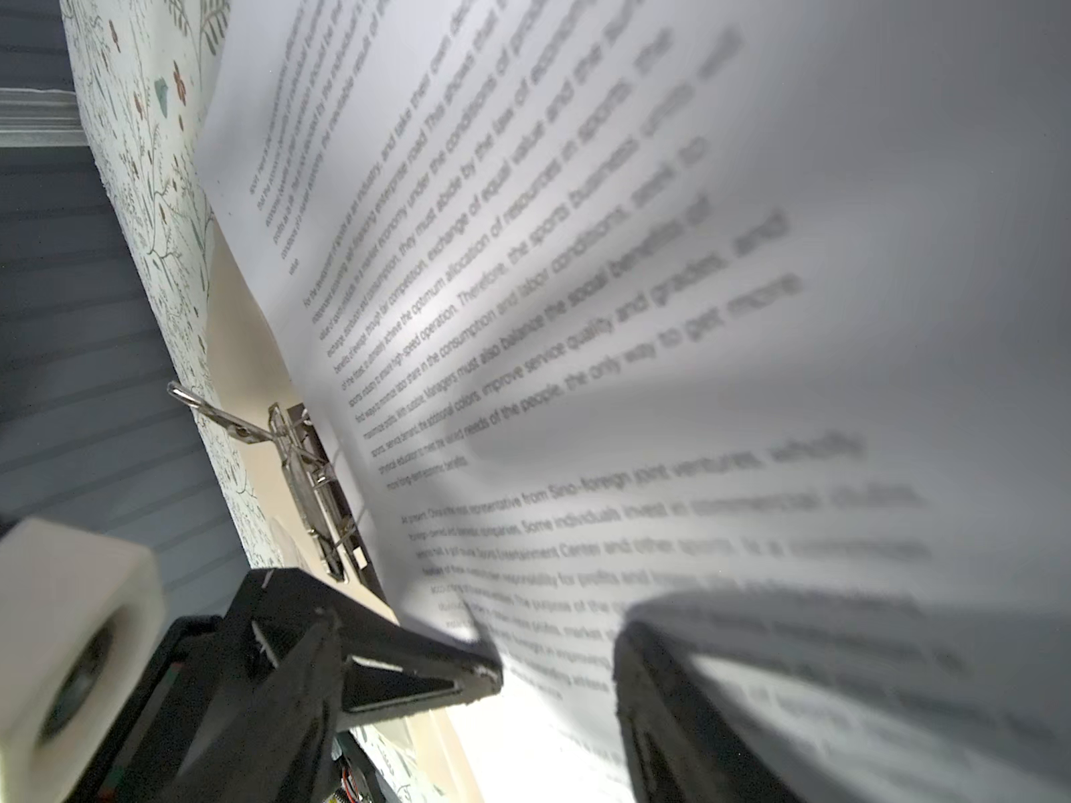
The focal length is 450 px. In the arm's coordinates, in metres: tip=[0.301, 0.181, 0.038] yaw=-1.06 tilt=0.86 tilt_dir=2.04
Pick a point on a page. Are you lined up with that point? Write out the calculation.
Page: at (697, 286)
Going straight down, the gripper lands at: (555, 582)
Error right in the picture ≈ 0.022 m
Error up in the picture ≈ 0.072 m
Picture right, in the arm's axes = (cos(yaw), sin(yaw)) = (cos(-1.06), sin(-1.06)) = (0.489, -0.872)
Picture up, in the arm's axes = (-sin(yaw), cos(yaw)) = (0.872, 0.489)
Move = error right · picture right + error up · picture up = 0.022 · (0.489, -0.872) + 0.072 · (0.872, 0.489) = (0.074, 0.016) m
Goal = tip + move = (0.301, 0.181) + (0.074, 0.016) = (0.375, 0.197) m
Distance to move = √(0.074² + 0.016²) = 0.076 m
Lined up (within 0.02 m)? 0.076 ≥ 0.02, so no
